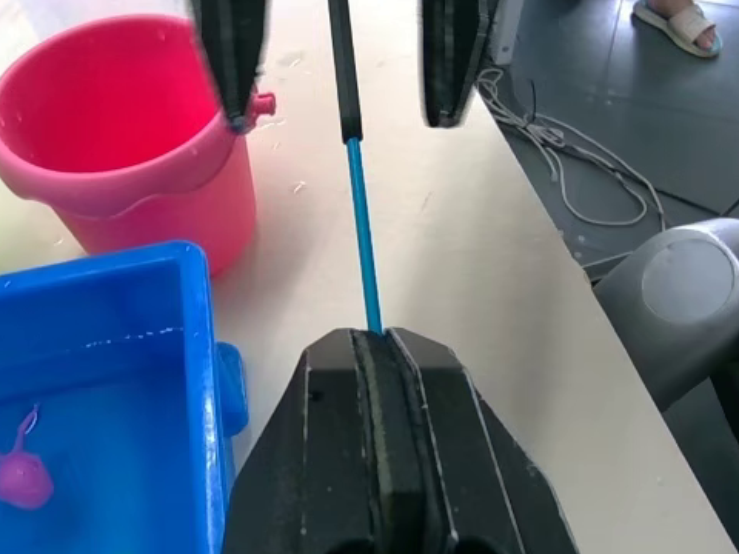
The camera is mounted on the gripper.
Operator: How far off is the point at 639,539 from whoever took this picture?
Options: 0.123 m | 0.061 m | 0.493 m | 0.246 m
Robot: 0.246 m
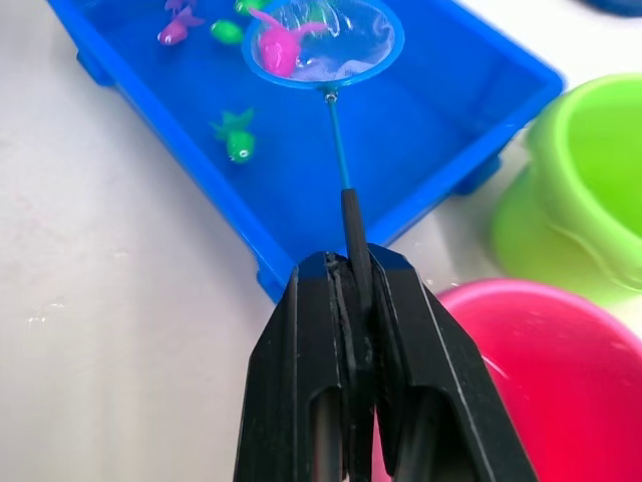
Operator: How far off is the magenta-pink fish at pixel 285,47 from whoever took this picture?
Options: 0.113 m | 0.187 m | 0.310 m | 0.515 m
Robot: 0.187 m
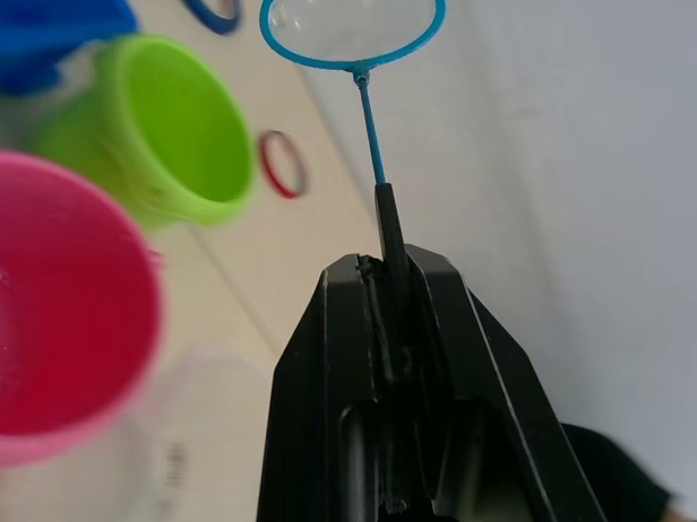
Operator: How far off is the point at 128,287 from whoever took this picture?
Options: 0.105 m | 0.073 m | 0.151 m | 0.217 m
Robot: 0.217 m
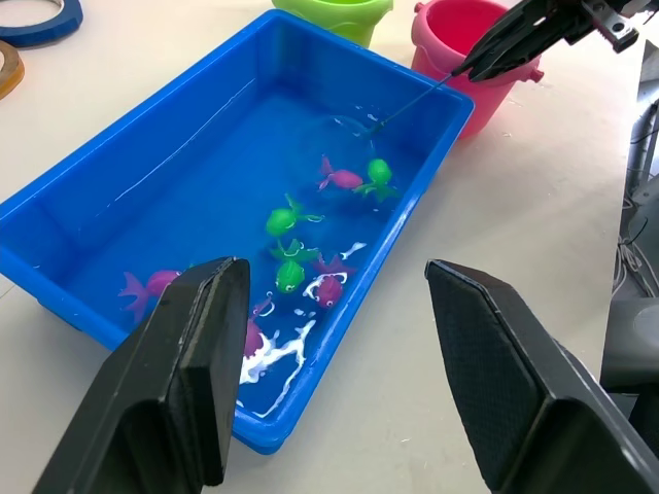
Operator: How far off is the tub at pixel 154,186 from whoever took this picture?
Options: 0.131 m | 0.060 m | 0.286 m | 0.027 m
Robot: 0.286 m
